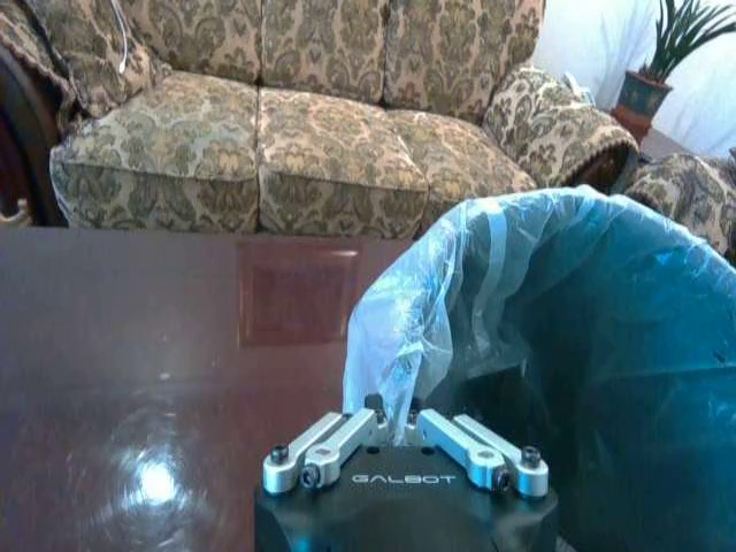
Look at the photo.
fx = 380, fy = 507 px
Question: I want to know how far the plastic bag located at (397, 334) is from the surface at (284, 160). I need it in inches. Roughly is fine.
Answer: ~39 in

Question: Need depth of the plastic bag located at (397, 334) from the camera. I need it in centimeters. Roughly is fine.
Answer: ~21 cm

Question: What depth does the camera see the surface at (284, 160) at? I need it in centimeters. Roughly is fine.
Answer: ~113 cm

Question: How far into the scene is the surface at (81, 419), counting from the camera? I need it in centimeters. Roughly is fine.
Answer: ~46 cm

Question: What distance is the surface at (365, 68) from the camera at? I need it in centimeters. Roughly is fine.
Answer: ~159 cm

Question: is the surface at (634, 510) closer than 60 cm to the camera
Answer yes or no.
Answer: yes

